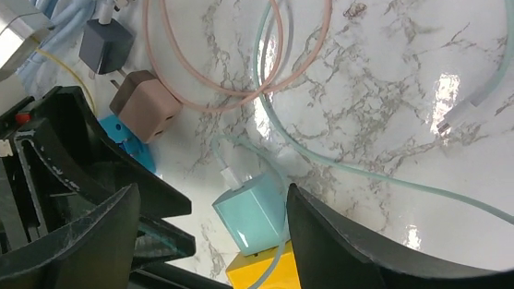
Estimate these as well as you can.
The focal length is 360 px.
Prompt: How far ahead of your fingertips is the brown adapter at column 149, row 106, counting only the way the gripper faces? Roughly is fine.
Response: roughly 119 mm

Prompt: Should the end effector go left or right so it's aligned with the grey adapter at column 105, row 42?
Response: left

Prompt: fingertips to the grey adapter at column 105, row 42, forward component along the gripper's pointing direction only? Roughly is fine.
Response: roughly 154 mm

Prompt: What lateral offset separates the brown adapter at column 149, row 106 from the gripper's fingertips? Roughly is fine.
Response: 48 mm to the left

